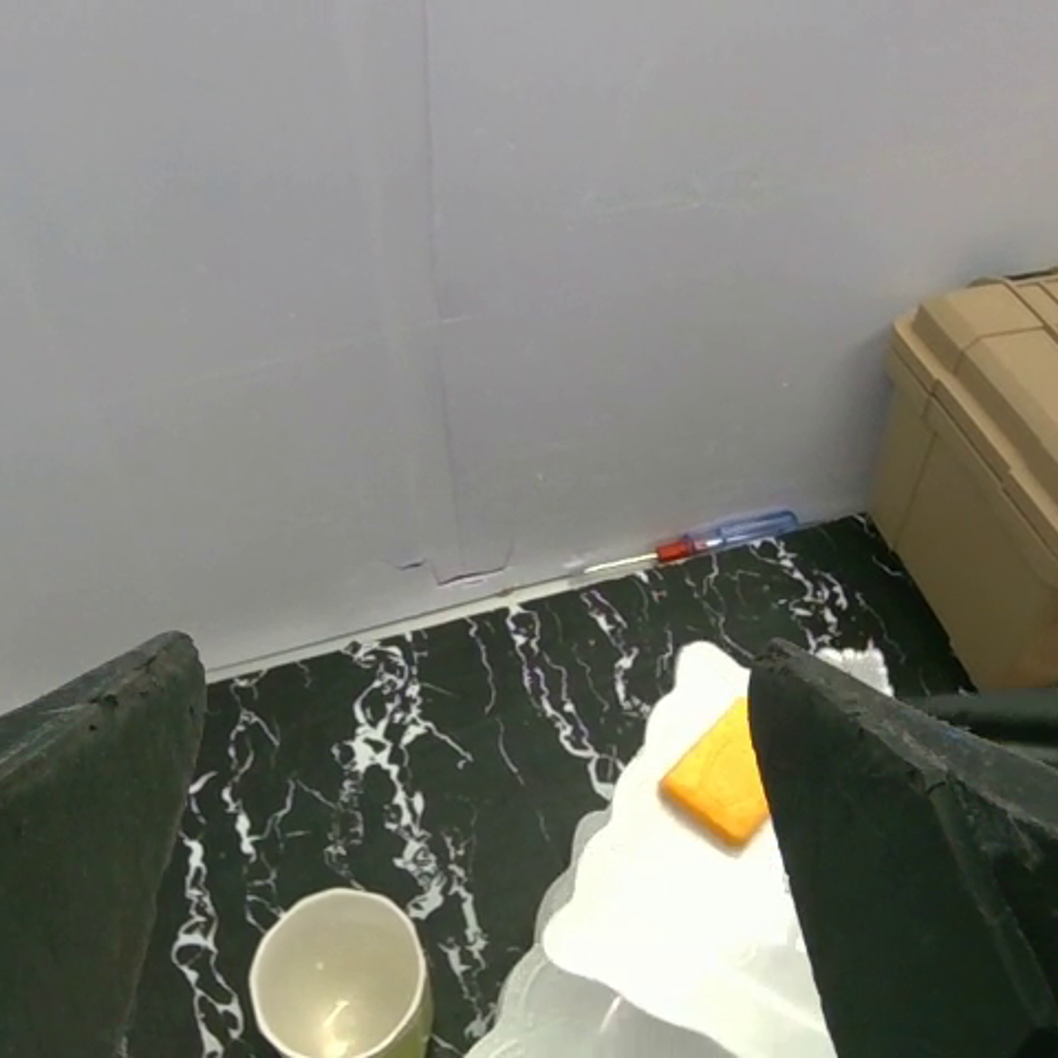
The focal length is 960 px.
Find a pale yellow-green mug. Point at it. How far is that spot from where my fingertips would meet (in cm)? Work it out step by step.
Where the fingertips would meet: pixel (472, 651), depth ≈ 14.9 cm
Pale yellow-green mug: pixel (338, 964), depth ≈ 48.8 cm
Ahead = object depth − fingertip depth = 48.8 − 14.9 = 33.9 cm
Right of the fingertips ≈ -7.4 cm
Down from the fingertips ≈ 20.2 cm
Distance = √(ahead² + right² + down²) = √(33.9² + (-7.4)² + 20.2²) = 40.1 cm
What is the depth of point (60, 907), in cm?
10.0
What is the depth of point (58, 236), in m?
0.492
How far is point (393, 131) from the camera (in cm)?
50.9
